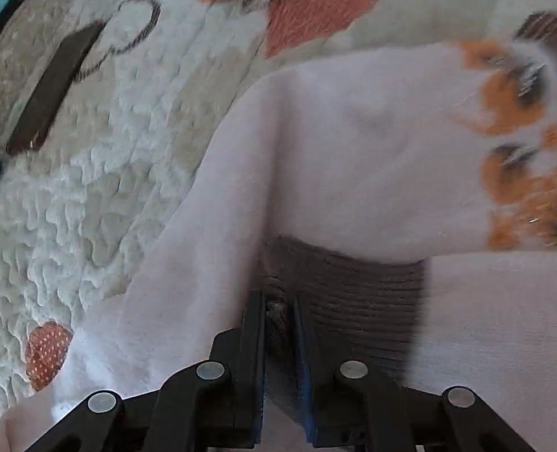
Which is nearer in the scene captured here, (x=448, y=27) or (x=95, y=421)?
(x=95, y=421)

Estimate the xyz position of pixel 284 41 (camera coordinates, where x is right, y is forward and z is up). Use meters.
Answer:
(0.004, 0.201, 0.117)

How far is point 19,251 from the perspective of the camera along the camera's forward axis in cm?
22.3

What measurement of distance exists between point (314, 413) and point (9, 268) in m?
0.269

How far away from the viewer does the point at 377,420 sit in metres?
0.063

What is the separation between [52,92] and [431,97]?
33.3 centimetres

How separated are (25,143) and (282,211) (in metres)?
0.275

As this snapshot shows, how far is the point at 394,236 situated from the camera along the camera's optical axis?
5.62 inches

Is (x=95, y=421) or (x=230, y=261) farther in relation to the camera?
(x=230, y=261)

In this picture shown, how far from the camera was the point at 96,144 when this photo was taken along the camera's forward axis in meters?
0.230

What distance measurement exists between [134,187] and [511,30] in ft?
0.813

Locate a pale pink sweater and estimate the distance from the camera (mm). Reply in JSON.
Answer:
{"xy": [391, 136], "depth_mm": 153}

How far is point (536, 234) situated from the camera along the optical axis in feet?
0.393

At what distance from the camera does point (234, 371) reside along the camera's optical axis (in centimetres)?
8.6

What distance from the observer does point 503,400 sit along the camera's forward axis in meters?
0.102

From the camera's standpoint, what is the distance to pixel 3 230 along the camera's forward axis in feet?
0.789

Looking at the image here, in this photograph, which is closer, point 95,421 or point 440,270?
point 95,421

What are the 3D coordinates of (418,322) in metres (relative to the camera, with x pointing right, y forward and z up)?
(0.054, 0.126, -0.038)
